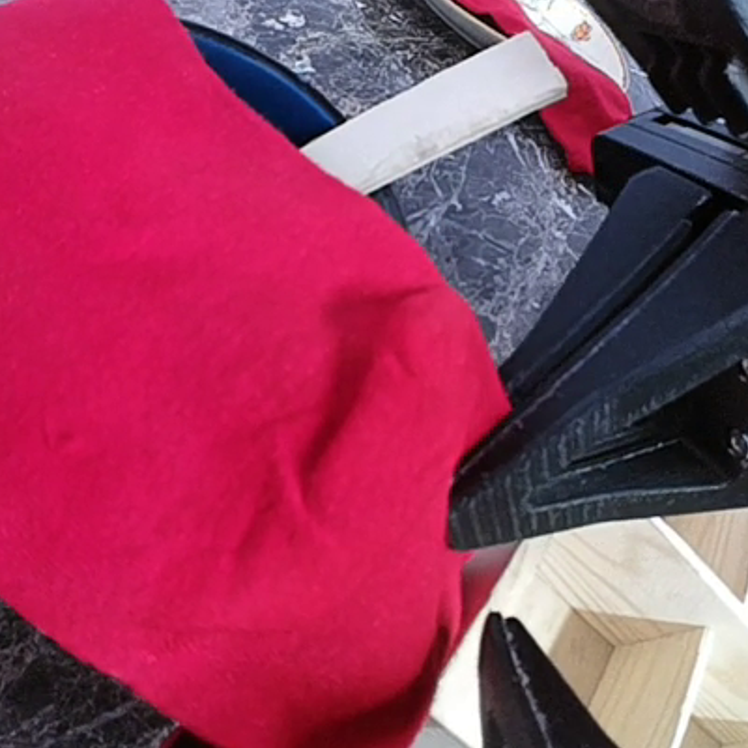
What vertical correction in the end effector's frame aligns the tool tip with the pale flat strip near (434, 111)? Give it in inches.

2.8 inches up.

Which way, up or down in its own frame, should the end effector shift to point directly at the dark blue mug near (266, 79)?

Up.

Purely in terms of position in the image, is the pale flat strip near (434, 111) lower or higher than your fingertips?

Higher.

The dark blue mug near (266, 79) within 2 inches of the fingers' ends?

No.

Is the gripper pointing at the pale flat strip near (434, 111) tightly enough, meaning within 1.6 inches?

No.

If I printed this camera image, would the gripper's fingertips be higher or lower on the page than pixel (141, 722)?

Higher.

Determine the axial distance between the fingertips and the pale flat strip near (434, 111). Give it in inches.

2.0 inches.

